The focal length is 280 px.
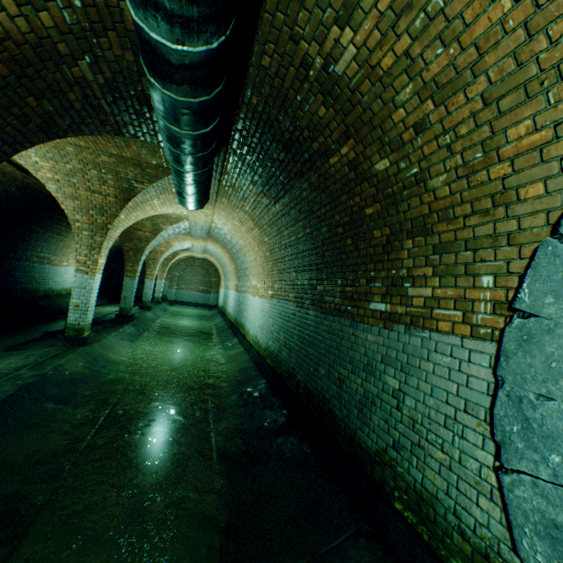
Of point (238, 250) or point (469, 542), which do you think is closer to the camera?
point (469, 542)

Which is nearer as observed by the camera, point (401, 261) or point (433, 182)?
point (433, 182)

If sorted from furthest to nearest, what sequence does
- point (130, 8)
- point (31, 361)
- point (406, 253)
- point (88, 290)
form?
point (88, 290) → point (31, 361) → point (406, 253) → point (130, 8)

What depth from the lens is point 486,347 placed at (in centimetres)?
198

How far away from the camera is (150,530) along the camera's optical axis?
110 inches

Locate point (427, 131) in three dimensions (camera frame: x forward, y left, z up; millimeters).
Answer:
(2248, -1170, 1198)

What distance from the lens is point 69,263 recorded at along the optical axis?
55.9ft

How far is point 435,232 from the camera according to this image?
8.02 feet

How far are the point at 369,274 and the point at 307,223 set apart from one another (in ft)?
6.21

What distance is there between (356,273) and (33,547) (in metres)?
4.16

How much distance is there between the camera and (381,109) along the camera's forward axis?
2500 millimetres

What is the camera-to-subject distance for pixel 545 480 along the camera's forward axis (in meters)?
1.35

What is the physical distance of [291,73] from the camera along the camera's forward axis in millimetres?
2863

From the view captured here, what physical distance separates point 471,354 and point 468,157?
144 centimetres

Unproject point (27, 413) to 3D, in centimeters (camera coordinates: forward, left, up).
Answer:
(402, 363, -189)

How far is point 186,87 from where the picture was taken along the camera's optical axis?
2.05 metres

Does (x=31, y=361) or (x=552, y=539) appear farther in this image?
(x=31, y=361)

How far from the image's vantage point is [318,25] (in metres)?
2.30

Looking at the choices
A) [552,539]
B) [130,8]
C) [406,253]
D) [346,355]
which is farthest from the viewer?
[346,355]

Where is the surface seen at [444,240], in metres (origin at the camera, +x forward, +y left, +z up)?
(2.36, -1.37, 0.34)

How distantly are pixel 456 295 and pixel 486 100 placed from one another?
4.42ft

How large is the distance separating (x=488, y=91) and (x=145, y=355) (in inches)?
361

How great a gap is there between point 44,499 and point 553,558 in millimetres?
4034
